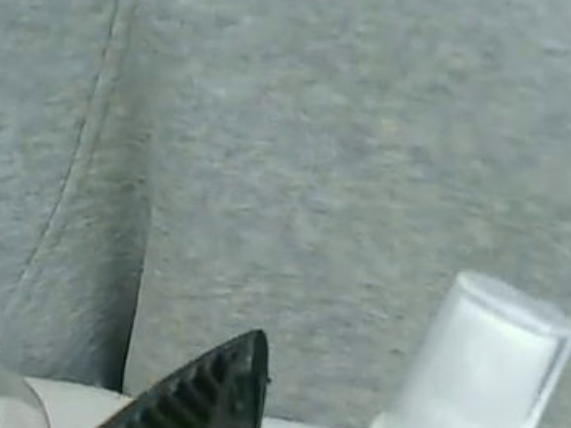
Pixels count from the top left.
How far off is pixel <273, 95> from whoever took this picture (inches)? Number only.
9.1
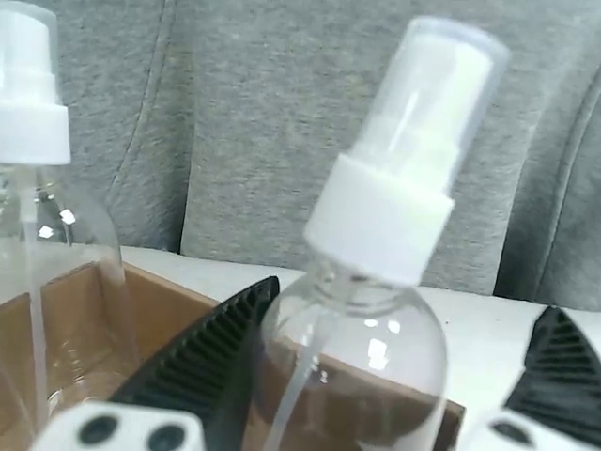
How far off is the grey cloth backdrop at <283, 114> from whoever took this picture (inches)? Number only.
8.5
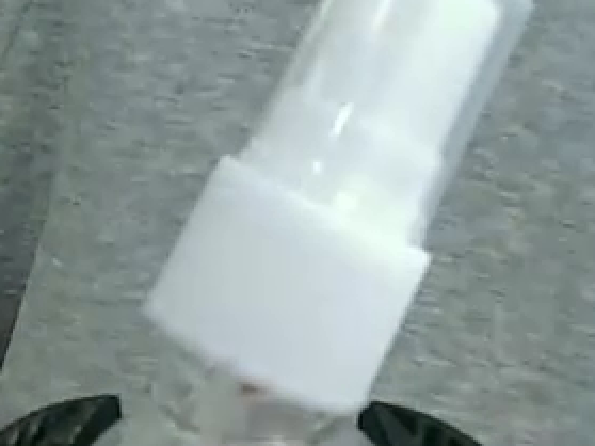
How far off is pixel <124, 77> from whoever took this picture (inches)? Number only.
9.2
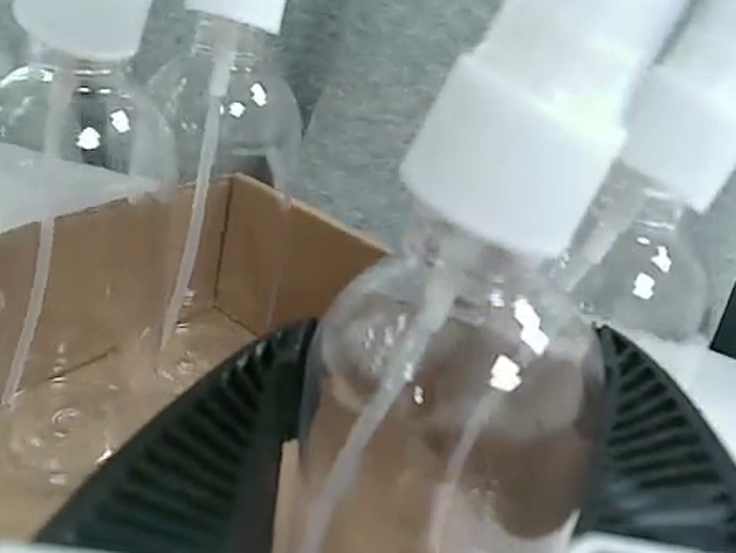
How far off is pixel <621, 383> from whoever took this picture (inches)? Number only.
4.4
